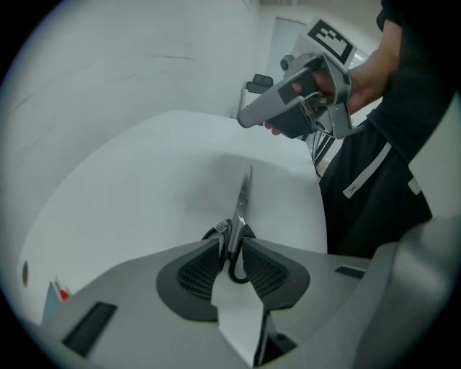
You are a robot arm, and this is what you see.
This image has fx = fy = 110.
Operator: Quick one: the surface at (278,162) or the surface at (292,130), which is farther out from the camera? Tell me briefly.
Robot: It's the surface at (278,162).
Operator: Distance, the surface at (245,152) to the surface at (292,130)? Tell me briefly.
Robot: About 113mm apart.
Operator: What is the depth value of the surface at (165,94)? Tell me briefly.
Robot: About 507mm.
